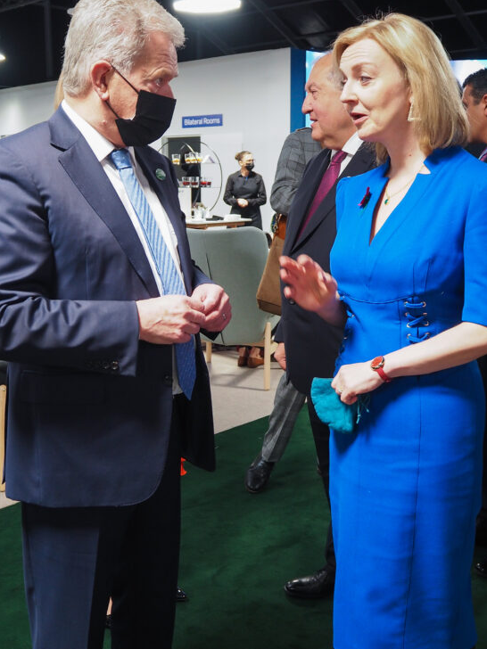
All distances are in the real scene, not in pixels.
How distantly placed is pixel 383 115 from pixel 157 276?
21.8 inches

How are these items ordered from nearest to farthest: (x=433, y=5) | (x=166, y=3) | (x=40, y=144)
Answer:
(x=40, y=144)
(x=433, y=5)
(x=166, y=3)

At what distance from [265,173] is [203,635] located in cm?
1157

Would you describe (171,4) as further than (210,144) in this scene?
No

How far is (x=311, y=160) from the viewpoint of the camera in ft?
8.20

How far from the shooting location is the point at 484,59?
1117 cm

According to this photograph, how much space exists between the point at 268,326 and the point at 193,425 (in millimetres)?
3480

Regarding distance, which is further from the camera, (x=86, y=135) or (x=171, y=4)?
(x=171, y=4)

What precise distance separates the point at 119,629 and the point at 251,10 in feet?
40.7

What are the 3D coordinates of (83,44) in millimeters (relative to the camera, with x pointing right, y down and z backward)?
(-303, -531, -1417)

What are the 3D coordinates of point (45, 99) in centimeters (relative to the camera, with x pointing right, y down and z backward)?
(-434, -493, -1638)

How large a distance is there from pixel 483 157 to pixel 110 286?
2023 millimetres

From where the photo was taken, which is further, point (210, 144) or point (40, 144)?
point (210, 144)

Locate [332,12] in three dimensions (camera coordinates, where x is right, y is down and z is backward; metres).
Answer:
(1.40, -4.92, -11.76)

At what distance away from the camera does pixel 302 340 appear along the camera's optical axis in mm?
2208

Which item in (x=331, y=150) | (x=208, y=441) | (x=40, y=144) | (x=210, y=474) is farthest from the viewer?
(x=210, y=474)

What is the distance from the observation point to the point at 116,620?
5.58 feet

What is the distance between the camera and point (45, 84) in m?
16.4

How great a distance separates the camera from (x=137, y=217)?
4.87 feet

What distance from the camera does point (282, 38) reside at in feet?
42.5

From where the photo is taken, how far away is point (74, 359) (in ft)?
4.32

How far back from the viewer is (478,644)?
2335 millimetres

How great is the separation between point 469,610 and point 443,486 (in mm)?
329
